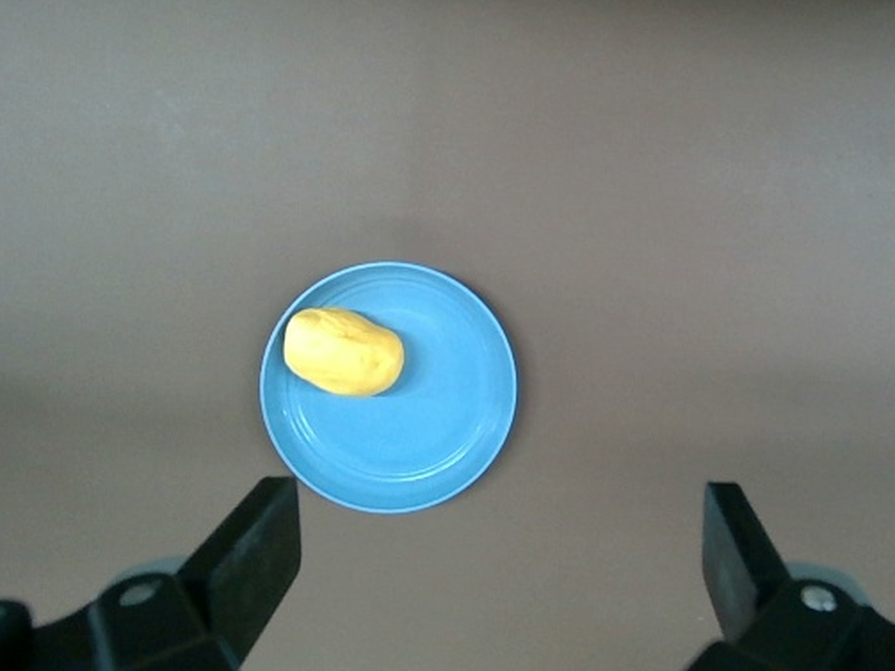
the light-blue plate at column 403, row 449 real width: 8 inches.
